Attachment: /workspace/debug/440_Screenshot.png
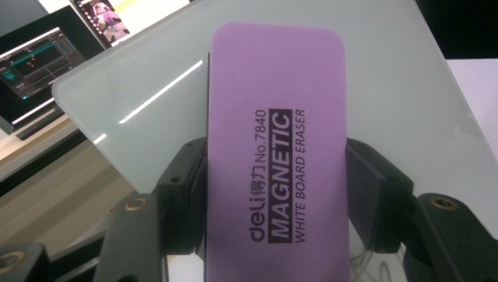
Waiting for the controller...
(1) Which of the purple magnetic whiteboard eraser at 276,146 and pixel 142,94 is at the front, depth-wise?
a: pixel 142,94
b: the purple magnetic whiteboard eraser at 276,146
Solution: b
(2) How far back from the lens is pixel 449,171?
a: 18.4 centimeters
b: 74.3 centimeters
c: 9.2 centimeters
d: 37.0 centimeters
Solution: a
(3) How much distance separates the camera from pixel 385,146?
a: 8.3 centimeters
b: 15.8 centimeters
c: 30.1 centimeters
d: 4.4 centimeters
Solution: b
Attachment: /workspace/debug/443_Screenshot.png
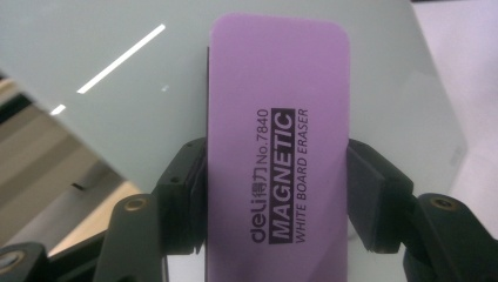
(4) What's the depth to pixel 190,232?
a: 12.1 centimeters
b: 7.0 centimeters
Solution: b
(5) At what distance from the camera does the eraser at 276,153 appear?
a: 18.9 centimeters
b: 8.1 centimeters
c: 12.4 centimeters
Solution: b
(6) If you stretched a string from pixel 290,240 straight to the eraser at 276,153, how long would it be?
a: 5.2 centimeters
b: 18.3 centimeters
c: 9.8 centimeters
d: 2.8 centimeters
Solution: d
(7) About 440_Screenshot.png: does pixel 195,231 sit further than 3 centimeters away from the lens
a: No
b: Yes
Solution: b
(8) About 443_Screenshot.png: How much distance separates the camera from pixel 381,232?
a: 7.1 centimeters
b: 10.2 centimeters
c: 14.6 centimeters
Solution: a
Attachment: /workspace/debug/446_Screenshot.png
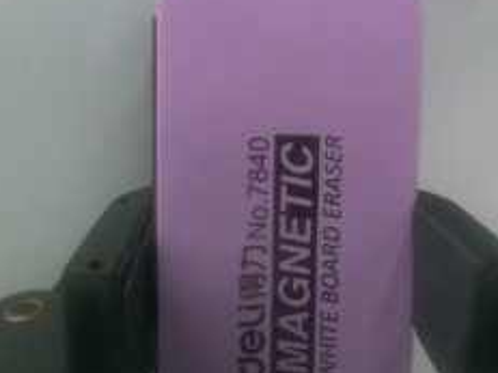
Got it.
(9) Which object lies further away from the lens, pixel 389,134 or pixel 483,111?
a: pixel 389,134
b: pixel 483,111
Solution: b
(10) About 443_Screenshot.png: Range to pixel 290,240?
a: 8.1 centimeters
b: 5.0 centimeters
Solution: a
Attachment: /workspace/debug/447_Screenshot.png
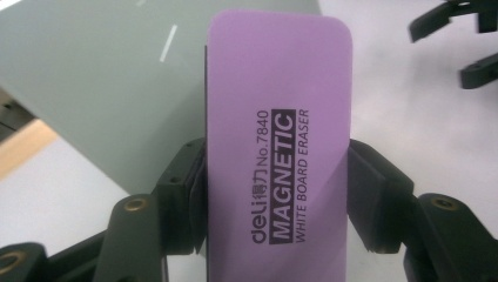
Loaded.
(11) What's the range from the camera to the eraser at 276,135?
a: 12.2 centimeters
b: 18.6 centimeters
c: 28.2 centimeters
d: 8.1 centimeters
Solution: d
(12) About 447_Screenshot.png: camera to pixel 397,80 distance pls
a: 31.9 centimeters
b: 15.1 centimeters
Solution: a
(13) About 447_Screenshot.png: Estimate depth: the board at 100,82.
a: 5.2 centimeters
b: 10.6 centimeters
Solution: b
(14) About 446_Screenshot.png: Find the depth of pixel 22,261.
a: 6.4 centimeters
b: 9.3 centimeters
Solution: b
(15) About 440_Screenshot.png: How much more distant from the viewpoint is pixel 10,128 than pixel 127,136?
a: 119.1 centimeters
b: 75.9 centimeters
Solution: a
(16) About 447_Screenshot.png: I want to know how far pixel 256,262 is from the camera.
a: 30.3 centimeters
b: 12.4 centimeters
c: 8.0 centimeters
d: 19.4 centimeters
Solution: c
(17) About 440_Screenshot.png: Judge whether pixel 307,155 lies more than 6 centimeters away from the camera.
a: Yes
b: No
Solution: a
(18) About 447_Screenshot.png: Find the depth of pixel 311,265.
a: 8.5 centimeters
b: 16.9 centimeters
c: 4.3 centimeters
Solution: a
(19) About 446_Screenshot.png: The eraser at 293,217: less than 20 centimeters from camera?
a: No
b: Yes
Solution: b
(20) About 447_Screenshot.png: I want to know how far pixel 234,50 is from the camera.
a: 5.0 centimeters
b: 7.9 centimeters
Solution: b
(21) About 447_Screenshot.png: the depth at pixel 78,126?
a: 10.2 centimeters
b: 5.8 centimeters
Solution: a
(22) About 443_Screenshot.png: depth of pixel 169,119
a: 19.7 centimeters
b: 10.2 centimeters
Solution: b
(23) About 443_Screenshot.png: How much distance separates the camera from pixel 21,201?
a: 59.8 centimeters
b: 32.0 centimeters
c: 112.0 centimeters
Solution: c
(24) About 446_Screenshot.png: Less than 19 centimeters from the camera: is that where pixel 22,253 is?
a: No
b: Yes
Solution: b
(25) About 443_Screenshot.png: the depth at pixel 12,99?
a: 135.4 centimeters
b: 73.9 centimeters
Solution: b
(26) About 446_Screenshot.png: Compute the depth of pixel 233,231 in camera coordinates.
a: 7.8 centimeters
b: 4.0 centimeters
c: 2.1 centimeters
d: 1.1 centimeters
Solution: a
